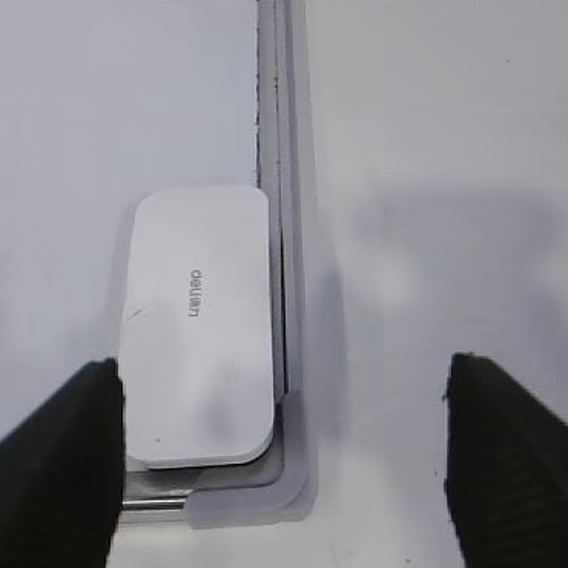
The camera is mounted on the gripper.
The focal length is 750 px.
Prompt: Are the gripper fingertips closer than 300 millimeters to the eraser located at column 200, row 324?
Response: yes

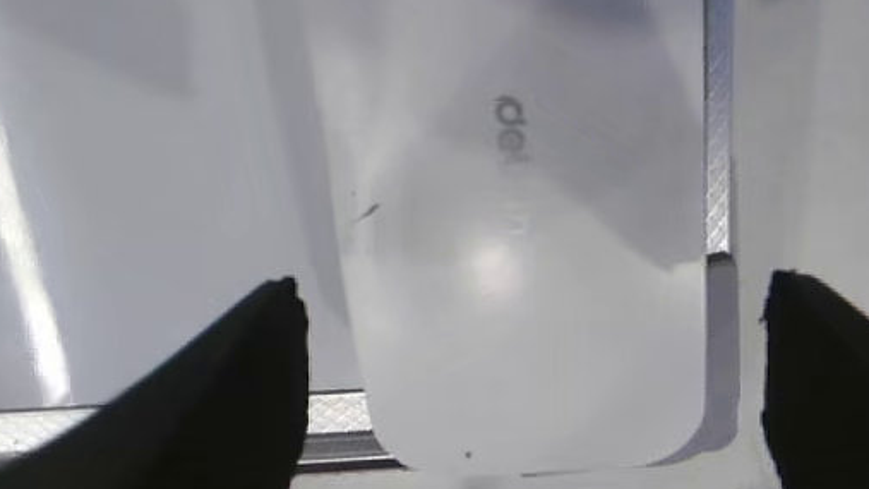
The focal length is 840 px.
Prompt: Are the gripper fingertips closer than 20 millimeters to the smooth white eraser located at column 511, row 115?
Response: no

